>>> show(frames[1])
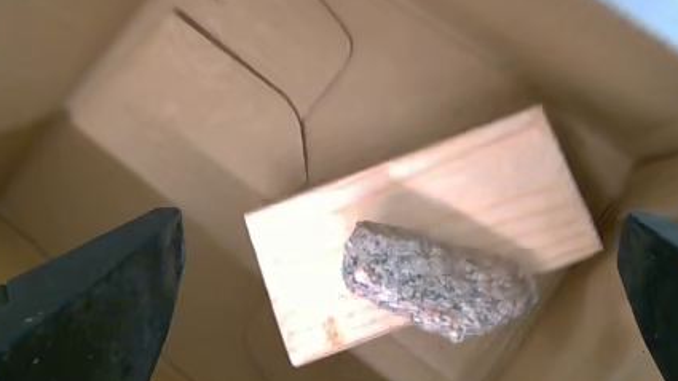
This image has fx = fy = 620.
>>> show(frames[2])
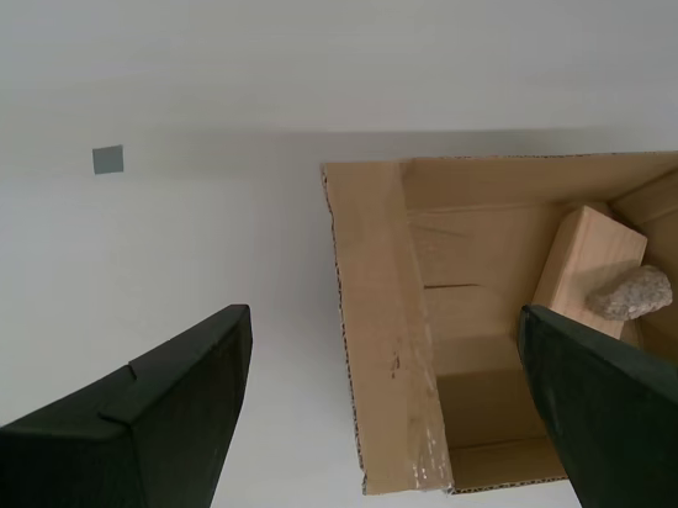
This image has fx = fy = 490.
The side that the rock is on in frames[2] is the right.
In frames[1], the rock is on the right.
